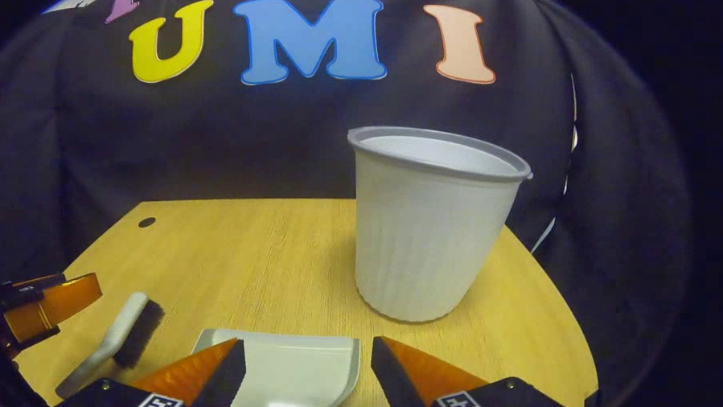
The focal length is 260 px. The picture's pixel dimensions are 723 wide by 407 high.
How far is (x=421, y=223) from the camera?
226 millimetres

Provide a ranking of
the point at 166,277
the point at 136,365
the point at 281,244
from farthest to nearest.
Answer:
1. the point at 281,244
2. the point at 166,277
3. the point at 136,365

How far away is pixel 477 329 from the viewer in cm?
30.2

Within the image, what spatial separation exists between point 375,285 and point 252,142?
0.441 m

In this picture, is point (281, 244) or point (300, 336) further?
point (281, 244)

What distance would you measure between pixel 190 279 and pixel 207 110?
417mm

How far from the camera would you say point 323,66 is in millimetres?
451

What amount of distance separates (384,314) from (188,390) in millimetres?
284

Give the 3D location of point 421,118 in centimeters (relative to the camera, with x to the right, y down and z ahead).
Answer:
(13.4, -20.5, 51.5)

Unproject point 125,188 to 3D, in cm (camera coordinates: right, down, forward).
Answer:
(-68.2, -8.2, 52.2)

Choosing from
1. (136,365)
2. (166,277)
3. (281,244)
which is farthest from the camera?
(281,244)

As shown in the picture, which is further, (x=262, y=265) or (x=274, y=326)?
(x=262, y=265)

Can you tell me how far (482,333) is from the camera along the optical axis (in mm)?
294

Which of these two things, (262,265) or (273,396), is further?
(262,265)

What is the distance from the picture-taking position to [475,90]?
0.480m

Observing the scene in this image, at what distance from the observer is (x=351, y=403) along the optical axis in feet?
0.645

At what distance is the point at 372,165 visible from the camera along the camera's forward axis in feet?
0.756

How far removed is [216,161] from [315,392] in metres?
0.578

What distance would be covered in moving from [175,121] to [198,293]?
0.461 meters

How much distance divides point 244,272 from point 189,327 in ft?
0.479

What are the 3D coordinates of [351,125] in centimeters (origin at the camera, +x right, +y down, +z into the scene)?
(-1.6, -18.7, 52.5)

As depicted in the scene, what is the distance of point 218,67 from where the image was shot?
1.389 feet

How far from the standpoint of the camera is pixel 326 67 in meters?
0.452
